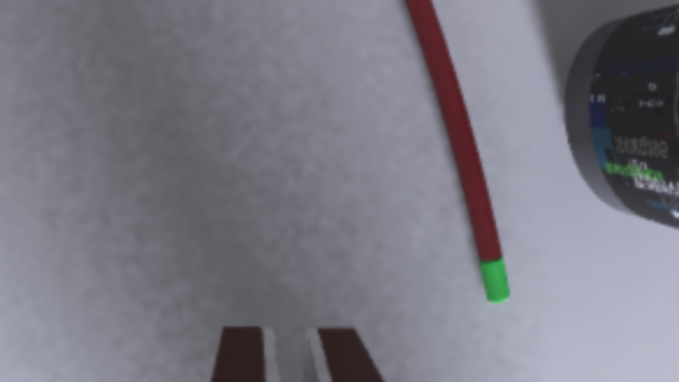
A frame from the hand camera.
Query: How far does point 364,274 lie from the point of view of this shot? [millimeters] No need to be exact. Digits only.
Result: 169
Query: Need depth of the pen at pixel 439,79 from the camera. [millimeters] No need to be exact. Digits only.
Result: 159
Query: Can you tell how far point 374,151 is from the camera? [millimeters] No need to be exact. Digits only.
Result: 165
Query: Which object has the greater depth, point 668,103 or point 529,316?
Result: point 529,316
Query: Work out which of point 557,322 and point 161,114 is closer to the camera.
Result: point 161,114
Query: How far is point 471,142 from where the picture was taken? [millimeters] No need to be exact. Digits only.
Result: 161
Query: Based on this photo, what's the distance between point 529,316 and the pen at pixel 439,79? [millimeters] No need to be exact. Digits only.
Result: 84
